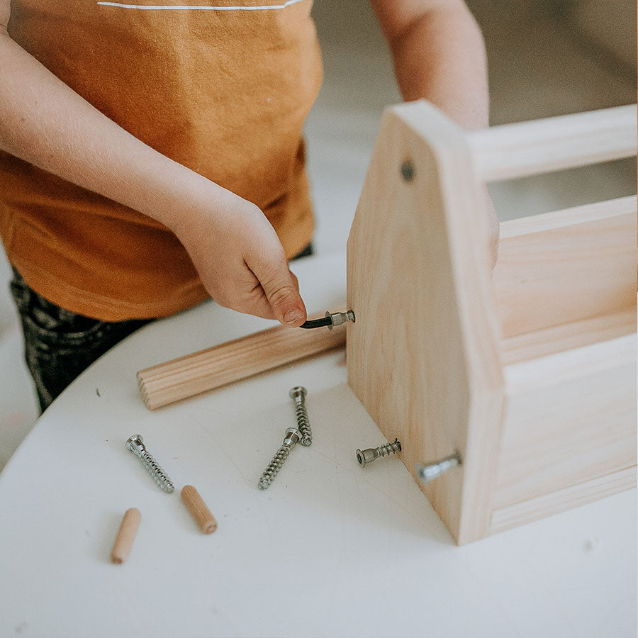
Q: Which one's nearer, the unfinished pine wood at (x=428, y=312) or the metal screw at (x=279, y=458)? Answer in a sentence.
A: Comparing the unfinished pine wood at (x=428, y=312) with the metal screw at (x=279, y=458), the nearer to the camera is the unfinished pine wood.
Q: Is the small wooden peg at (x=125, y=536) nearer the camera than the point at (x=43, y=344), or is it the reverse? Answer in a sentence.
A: Of the small wooden peg at (x=125, y=536) and the point at (x=43, y=344), the camera is closer to the small wooden peg at (x=125, y=536).
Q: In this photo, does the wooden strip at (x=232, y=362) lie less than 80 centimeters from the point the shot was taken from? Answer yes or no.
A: Yes
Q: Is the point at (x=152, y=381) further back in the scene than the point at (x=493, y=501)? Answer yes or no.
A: Yes
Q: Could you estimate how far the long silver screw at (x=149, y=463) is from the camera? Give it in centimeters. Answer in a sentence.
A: The long silver screw at (x=149, y=463) has a depth from the camera of 47.0 centimeters.
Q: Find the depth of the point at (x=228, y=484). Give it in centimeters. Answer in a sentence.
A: The depth of the point at (x=228, y=484) is 46.3 centimeters.
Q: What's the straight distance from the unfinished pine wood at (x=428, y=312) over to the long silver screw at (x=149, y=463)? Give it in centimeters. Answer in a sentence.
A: A straight line from the unfinished pine wood at (x=428, y=312) to the long silver screw at (x=149, y=463) would be 16.7 centimeters long.
